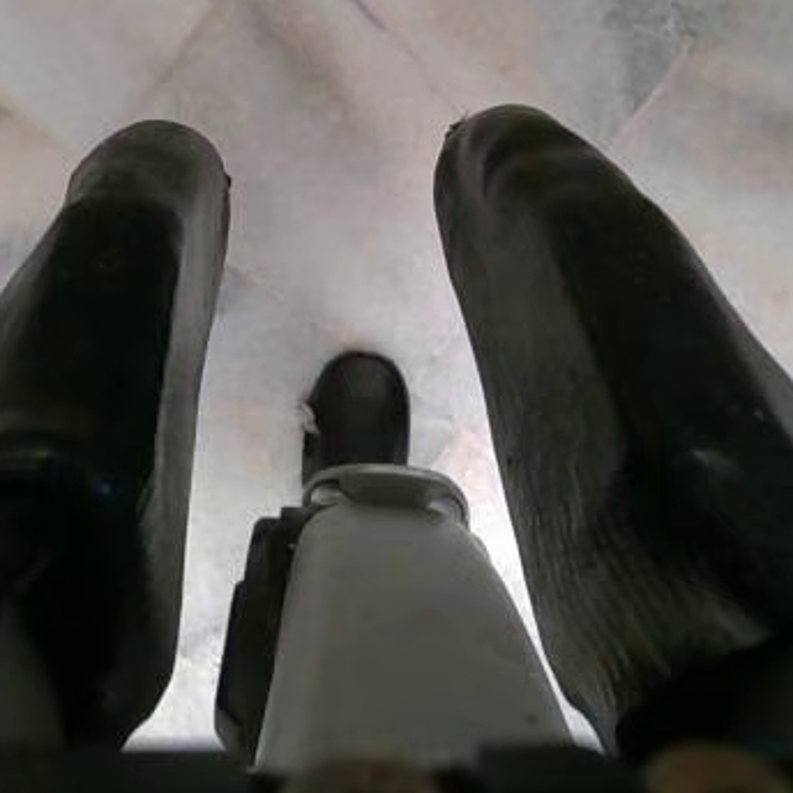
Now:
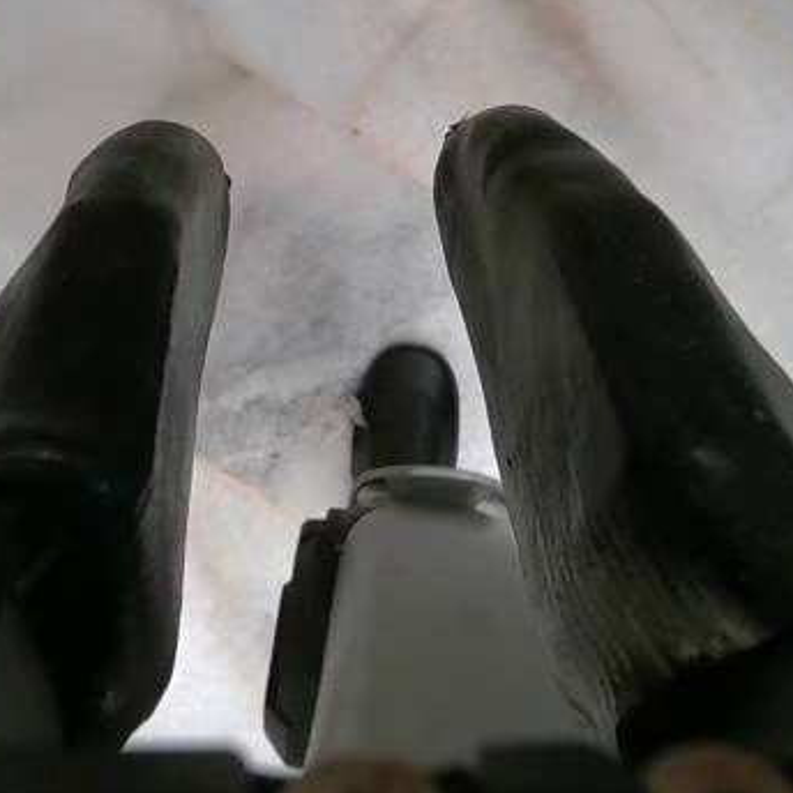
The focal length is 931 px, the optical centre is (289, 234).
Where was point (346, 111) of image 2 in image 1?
hidden
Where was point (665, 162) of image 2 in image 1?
[416, 206]
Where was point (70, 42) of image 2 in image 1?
out of view
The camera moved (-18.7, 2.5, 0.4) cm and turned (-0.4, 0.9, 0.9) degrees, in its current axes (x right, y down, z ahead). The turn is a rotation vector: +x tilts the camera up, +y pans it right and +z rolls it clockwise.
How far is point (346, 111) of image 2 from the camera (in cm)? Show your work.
In image 1: hidden, so can't triangulate
Depth by eye ≈ 65.7 cm
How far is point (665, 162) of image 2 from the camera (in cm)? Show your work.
In image 1: (416, 206)
Lens distortion: small
Corrected for the turn = (416, 206) rotated by (0.4, -0.9, -0.9) degrees = (401, 198)
Parallax in x = 401 − 665 = -264 px
Pixels from centre = 401 − 289 = 112 px
Depth = (focal length × move right − pixels from centre × move ahead) ÷ parallax = (931 × (-18.7) − 112 × 0.4) ÷ (-264) = (-17409.7 − 44.8) ÷ (-264) = -17454.5 ÷ (-264) = 66.1 cm
